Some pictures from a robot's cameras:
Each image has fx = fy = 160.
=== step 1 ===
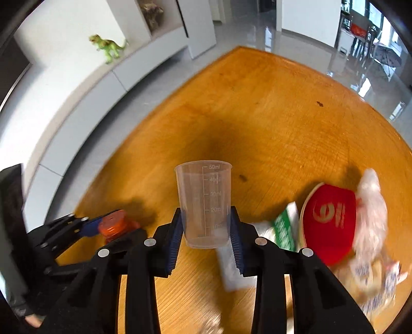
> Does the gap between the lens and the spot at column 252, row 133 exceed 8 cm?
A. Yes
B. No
A
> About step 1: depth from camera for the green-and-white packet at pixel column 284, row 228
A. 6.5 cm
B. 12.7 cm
B
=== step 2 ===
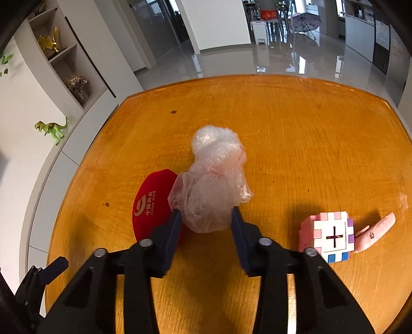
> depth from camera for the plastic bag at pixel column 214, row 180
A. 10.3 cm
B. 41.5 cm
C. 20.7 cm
A
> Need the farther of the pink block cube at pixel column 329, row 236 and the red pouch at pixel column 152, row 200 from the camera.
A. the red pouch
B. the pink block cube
A
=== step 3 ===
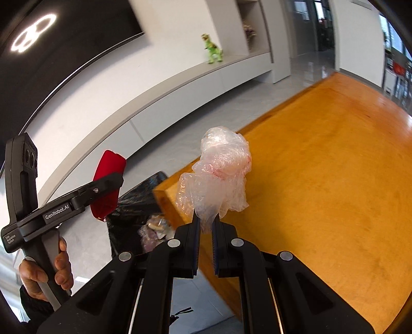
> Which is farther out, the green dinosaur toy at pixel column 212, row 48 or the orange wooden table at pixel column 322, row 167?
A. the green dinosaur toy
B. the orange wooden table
A
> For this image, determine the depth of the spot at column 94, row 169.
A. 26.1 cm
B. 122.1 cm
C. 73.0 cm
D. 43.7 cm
C
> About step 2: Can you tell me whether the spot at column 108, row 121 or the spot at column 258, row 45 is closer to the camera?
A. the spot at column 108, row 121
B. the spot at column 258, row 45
A
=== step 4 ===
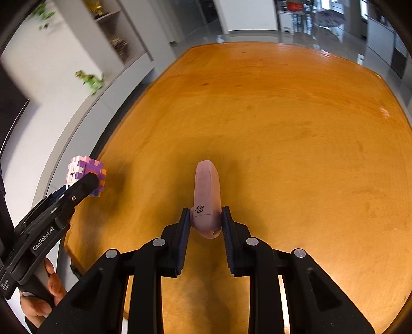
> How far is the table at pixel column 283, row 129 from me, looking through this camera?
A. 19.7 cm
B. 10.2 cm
A
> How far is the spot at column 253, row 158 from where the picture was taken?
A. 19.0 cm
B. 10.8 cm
A
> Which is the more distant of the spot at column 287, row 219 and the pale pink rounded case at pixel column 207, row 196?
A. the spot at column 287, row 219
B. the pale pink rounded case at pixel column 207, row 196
A
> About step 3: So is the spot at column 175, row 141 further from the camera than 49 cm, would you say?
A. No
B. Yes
B
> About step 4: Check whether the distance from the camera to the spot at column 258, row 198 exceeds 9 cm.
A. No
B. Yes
B
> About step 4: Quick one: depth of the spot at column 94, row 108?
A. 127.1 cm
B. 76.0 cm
B
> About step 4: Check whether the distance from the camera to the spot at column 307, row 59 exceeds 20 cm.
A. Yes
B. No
A
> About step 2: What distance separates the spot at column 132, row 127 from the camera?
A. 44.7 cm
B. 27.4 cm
B
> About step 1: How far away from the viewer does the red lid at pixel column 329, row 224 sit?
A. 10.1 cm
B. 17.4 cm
A
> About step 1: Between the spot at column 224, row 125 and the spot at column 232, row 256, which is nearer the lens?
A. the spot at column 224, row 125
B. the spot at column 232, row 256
B
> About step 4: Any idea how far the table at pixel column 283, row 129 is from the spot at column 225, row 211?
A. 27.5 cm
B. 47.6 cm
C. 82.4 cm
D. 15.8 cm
D
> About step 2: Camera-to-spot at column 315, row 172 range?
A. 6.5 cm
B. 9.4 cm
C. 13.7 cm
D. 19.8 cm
C
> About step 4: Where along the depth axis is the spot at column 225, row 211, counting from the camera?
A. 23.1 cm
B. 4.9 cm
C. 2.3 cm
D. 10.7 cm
D
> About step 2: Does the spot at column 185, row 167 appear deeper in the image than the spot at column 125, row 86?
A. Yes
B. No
B
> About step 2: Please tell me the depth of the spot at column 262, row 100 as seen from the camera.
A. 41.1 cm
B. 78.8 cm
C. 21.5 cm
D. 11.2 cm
C
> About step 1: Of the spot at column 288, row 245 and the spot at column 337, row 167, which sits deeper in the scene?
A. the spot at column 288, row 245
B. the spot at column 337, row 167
B
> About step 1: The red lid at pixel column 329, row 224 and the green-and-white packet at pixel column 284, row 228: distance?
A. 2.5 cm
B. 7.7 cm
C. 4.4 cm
C
